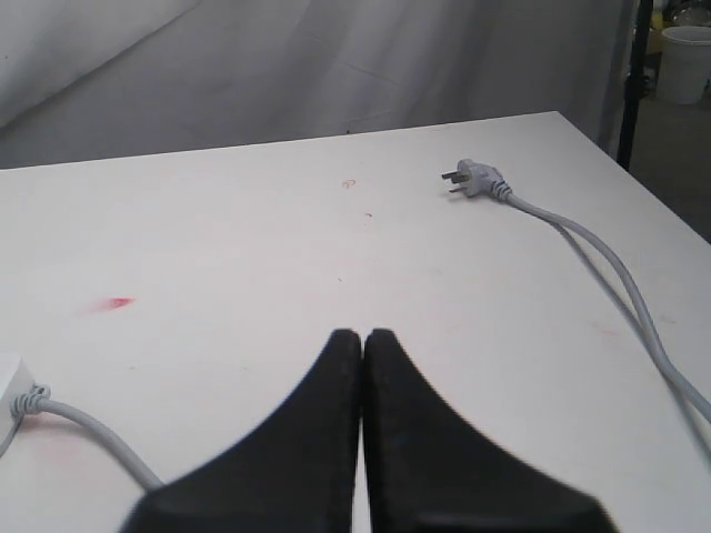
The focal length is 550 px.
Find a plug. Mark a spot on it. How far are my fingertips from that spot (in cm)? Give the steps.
Where the fingertips would meet: pixel (361, 397), depth ≈ 12.0 cm
Plug: pixel (478, 178), depth ≈ 51.5 cm
Ahead = object depth - fingertip depth = 51.5 - 12.0 = 39.5 cm
Right of the fingertips ≈ 11.5 cm
Down from the fingertips ≈ -9.5 cm
Distance = sqrt(ahead^2 + right^2 + down^2) = sqrt(39.5^2 + 11.5^2 + (-9.5)^2) = 42.2 cm
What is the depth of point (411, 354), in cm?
36.1
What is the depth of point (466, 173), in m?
0.518
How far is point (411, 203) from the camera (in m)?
0.523
